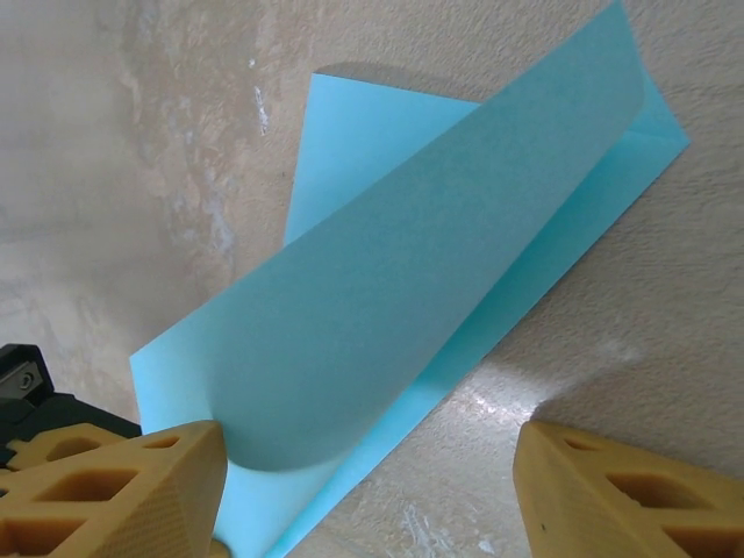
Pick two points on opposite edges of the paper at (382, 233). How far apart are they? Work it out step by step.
True size ≈ 9.4 cm
Edges: (201, 418), (583, 28)
Size in the image = √((583 - 201)² + (418 - 28)²) = 546 px
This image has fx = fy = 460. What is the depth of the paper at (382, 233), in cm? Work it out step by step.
Depth = focal length × true size / size in the image = 460 × 9.4 / 546 = 7.9 cm
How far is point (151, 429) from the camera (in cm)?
9.9
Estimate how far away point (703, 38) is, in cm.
6.2
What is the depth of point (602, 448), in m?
0.077
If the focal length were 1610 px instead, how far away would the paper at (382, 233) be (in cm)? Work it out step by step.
Depth = focal length × true size / size in the image = 1610 × 9.4 / 546 = 27.7 cm
